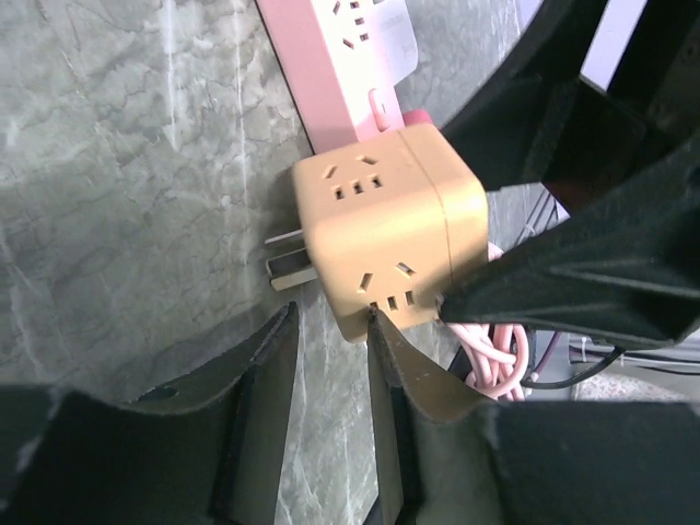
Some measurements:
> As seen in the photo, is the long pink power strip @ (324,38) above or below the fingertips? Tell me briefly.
In the photo, the long pink power strip @ (324,38) is above the fingertips.
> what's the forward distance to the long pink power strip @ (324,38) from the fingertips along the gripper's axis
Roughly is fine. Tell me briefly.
Estimated 9 centimetres.
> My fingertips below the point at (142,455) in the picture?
No.
